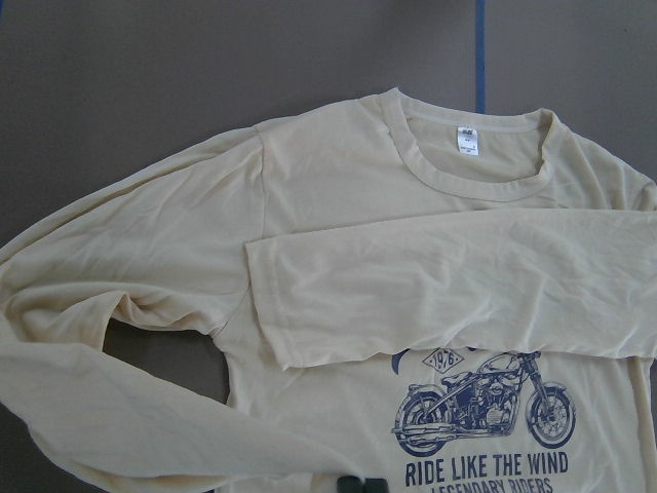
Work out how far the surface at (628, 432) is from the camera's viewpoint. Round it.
I'd say 44cm.
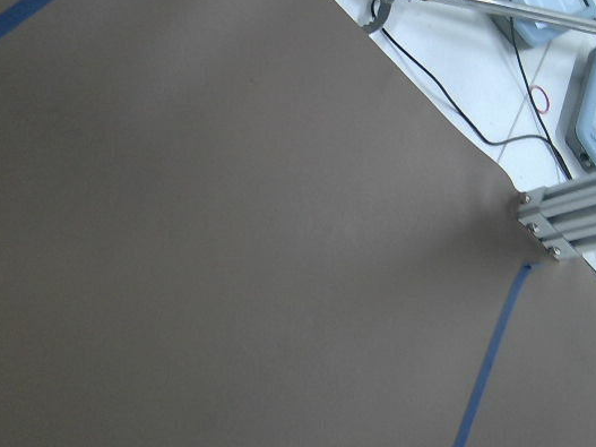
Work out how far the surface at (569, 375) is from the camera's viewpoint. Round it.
I'd say 46cm.
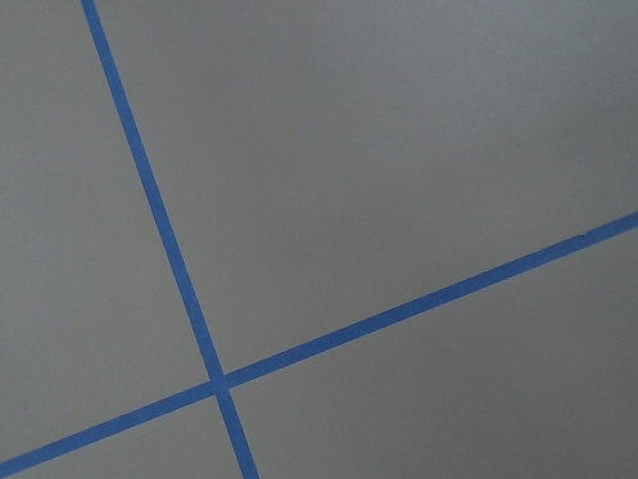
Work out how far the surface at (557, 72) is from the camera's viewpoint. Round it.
I'd say 45cm.
